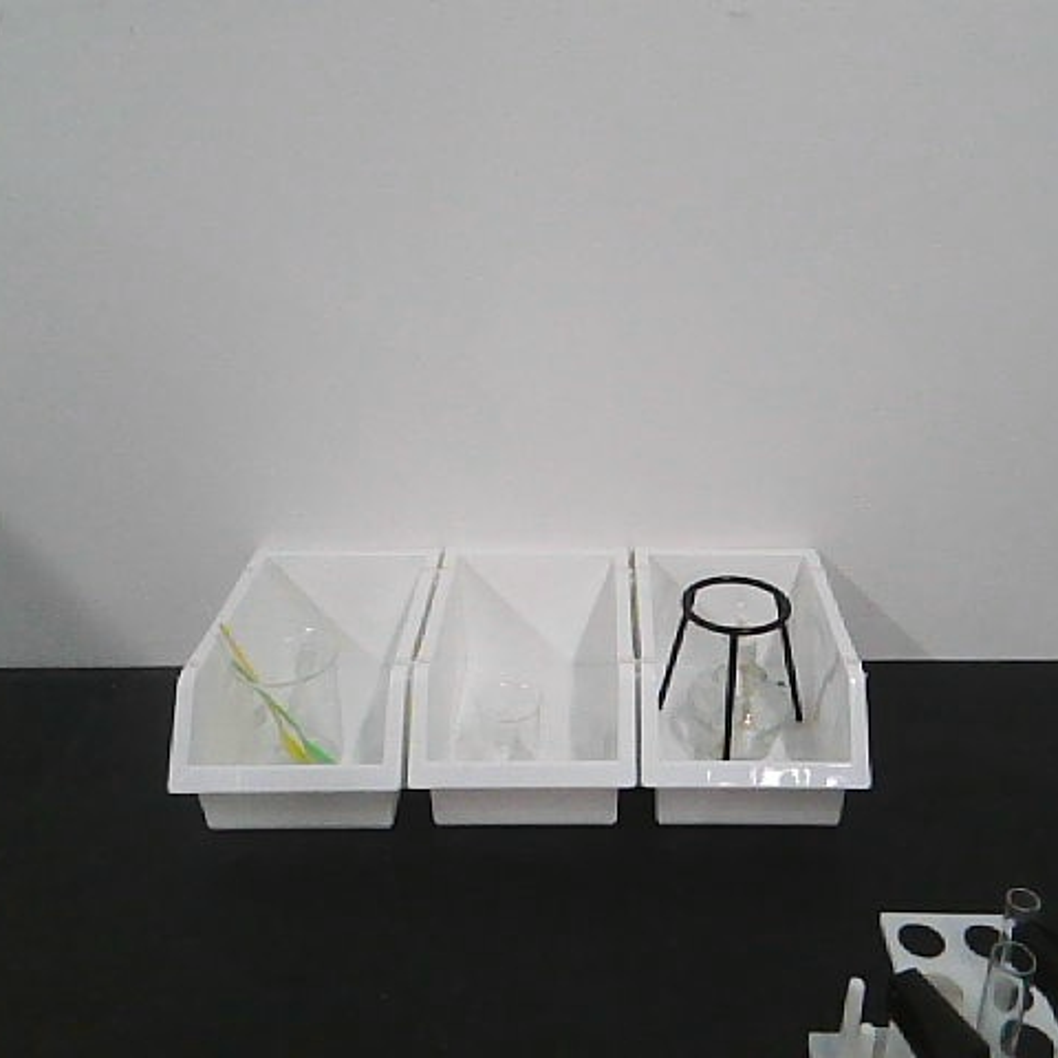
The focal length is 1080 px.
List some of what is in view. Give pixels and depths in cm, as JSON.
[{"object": "clear glass beaker", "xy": [296, 662], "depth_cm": 92.2}, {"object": "small clear glass dish", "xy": [516, 688], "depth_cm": 92.2}, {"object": "yellow green stirring rod", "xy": [300, 748], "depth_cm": 83.2}, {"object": "clear glass flask", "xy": [761, 686], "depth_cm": 82.6}, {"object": "black wire tripod stand", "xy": [730, 631], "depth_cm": 92.3}]
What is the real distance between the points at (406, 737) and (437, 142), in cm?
42.4
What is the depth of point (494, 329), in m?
0.84
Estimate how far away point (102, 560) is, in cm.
92.2
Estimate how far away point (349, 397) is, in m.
0.86
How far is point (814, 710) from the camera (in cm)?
85.8
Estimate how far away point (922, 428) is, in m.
0.87
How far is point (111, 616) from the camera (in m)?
0.94
